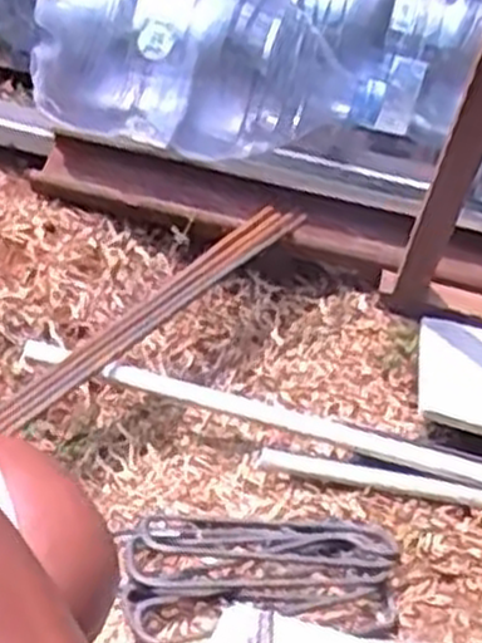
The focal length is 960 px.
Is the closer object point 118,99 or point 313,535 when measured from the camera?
point 313,535

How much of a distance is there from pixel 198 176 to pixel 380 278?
0.306 m

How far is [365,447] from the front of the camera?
1.083 m

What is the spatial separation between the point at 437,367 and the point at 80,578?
0.871 meters

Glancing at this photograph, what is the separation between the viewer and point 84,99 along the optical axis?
1.488m

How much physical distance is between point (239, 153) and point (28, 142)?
1.114ft

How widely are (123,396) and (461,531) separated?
17.05 inches

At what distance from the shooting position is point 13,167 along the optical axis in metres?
1.549

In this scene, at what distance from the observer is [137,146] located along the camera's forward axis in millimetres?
1473

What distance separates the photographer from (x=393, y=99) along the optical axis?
1.599 m

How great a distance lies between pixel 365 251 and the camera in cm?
138.0

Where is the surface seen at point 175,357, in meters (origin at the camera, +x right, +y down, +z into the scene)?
(-0.089, 0.047, 1.278)

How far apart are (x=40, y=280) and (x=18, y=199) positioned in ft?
0.633

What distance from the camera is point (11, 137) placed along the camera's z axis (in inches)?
60.65

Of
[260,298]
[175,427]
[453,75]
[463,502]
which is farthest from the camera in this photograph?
[453,75]

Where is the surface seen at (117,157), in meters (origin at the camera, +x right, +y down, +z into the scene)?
(-0.189, -0.250, 1.459)

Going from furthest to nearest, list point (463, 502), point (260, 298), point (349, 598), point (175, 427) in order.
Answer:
point (260, 298)
point (175, 427)
point (463, 502)
point (349, 598)

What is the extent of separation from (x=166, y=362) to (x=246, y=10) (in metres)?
0.574

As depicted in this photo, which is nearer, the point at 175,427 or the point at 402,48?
the point at 175,427

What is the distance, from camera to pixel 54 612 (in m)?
0.347

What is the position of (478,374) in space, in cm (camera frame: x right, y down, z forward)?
(29.2, 6.7, 123.3)

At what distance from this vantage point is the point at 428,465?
1070 millimetres
